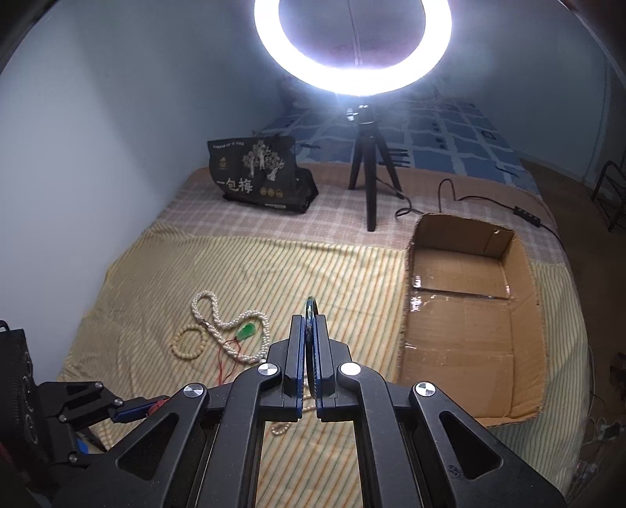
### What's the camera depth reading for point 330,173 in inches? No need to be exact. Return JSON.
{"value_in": 21}

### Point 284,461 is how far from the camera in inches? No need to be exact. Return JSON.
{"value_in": 8}

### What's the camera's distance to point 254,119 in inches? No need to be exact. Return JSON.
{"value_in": 34}

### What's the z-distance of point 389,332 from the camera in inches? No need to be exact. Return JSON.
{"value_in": 11}

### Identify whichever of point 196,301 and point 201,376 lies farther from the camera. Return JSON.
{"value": "point 196,301"}

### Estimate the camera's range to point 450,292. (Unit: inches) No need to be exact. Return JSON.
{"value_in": 11}

